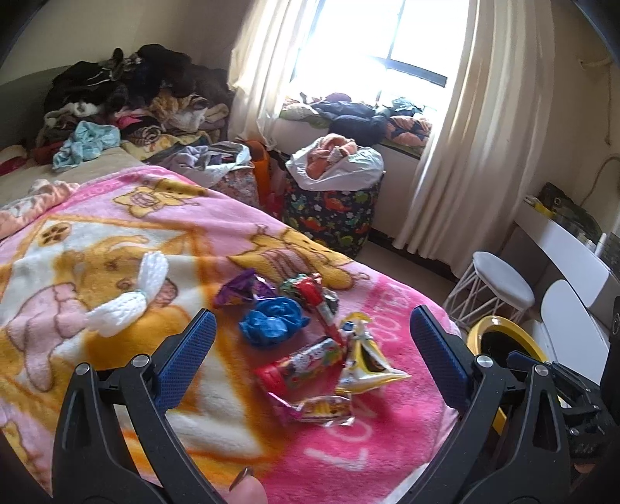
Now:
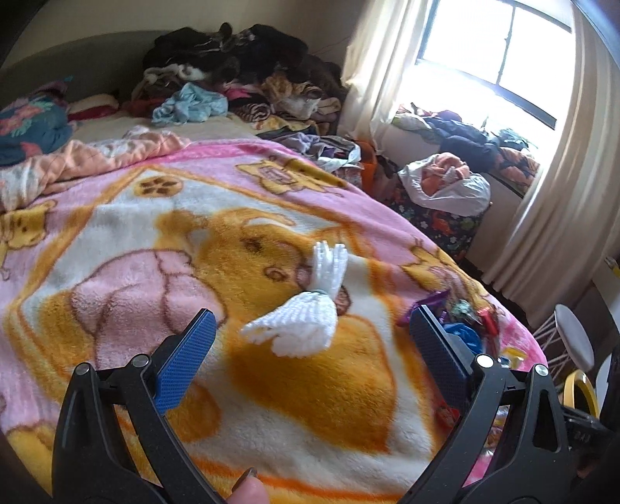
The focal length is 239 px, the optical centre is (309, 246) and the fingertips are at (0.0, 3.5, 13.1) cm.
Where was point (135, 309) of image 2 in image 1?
[40, 327]
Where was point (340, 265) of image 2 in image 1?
[154, 268]
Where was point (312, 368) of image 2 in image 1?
[133, 346]
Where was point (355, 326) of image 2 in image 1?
[168, 313]
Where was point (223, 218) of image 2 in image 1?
[94, 250]
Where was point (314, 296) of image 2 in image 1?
[126, 294]
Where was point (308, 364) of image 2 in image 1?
[131, 343]
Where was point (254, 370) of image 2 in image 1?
[101, 351]
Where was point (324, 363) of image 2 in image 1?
[140, 342]
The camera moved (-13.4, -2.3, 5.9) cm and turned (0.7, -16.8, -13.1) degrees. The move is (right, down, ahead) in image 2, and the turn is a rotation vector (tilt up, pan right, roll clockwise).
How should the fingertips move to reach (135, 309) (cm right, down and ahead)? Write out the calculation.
In image 1: (40, 327)
Lens distortion: too large to triangulate
Estimated depth ≈ 15.0 cm
Right of the camera ≈ -14.0 cm
Down from the camera ≈ 5.0 cm
From the fingertips = (right, down, depth) − fingertips = (-14.0, 5.0, 15.0) − (0.0, 3.5, 13.1) = (-14.0, 1.5, 1.9) cm
If I closed now, would that point be between the fingertips? no
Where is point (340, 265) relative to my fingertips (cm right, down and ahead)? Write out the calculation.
In image 1: (154, 268)
Lens distortion: too large to triangulate
Estimated depth ≈ 22.4 cm
Right of the camera = (x − centre x) × depth ÷ focal length = (340 − 309) × 22.4 ÷ 239 = 2.9 cm
Down from the camera = (y − centre y) × depth ÷ focal length = (265 − 246) × 22.4 ÷ 239 = 1.8 cm
From the fingertips = (right, down, depth) − fingertips = (2.9, 1.8, 22.4) − (0.0, 3.5, 13.1) = (2.9, -1.7, 9.3) cm
If I closed now, would that point be between the fingertips? no
